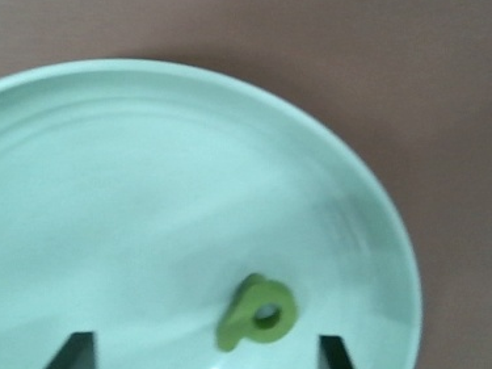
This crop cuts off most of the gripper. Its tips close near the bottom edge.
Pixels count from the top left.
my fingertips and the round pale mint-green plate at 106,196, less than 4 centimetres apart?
no
